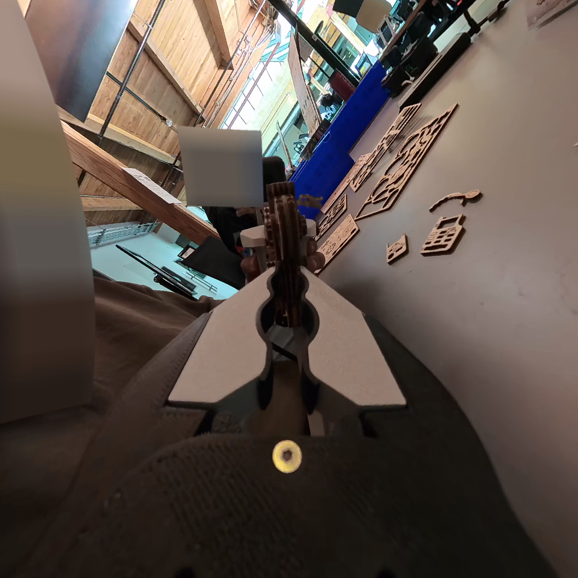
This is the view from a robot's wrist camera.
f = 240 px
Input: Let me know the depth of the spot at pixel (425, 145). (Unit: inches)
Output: approx. 12.4 inches
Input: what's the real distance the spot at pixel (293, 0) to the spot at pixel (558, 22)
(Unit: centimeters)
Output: approx. 673.8 centimeters
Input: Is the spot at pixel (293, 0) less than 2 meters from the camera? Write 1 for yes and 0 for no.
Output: 0
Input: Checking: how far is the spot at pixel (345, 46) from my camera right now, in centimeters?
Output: approx. 437.4 centimeters
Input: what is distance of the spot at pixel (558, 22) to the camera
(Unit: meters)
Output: approx. 0.229 meters
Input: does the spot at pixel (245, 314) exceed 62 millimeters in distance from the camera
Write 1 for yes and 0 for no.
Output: 1
